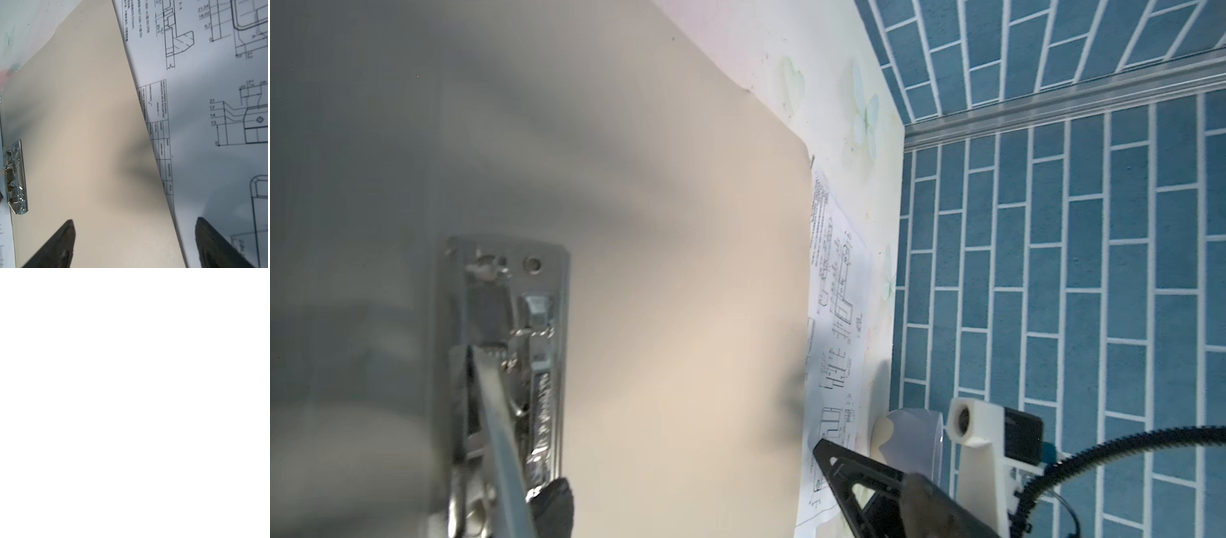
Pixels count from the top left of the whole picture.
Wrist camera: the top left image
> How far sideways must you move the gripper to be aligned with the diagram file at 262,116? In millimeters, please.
Right: 79mm
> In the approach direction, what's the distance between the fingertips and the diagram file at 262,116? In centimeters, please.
2.4cm
